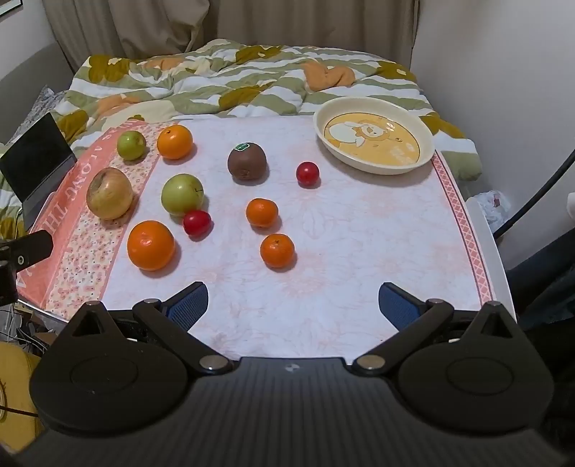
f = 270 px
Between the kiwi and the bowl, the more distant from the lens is the bowl.
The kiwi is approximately 0.052 m in width.
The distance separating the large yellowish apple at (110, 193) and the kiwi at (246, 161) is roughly 0.188 m.
